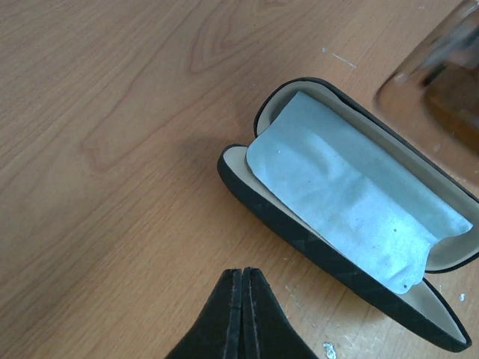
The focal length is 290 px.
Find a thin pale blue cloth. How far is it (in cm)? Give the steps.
Position in the image: (340, 182)
Edges: (270, 125), (427, 256)
Size in pixels = sqrt((427 - 270)^2 + (256 - 125)^2) = 204 px
Real size: about 13.6 cm
Depth = focal length * real size / size in pixels = 290 * 13.6 / 204 = 19.3 cm
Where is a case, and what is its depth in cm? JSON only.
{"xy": [439, 328], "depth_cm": 13.7}
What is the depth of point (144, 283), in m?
0.158
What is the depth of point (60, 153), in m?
0.167
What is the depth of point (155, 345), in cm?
15.0
